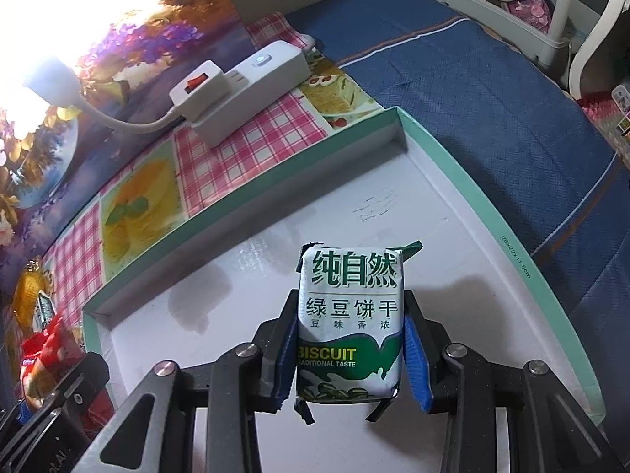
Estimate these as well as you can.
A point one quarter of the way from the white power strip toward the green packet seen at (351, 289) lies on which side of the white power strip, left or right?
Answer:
right
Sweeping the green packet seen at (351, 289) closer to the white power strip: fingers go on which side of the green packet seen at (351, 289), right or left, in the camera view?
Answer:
right
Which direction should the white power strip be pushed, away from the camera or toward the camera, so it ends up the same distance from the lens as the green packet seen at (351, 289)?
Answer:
toward the camera
